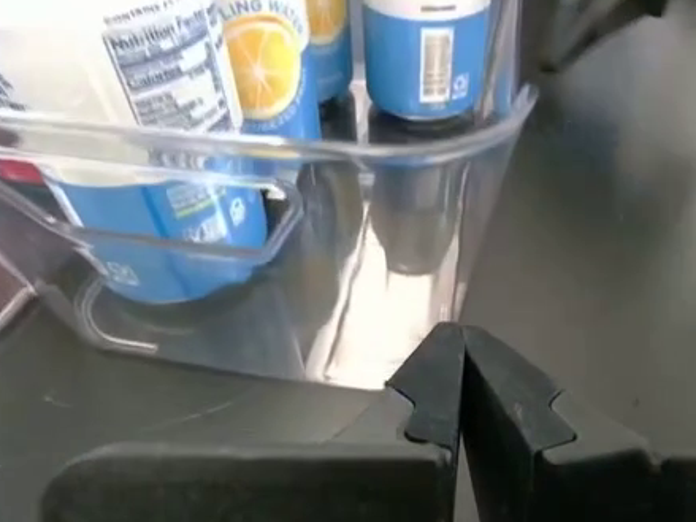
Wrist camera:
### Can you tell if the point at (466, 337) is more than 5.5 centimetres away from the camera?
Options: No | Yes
Yes

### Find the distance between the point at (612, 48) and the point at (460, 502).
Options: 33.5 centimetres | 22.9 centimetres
33.5 centimetres

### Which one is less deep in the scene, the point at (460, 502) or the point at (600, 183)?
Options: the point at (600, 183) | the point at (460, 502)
the point at (460, 502)

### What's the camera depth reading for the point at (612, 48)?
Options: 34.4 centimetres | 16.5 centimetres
34.4 centimetres

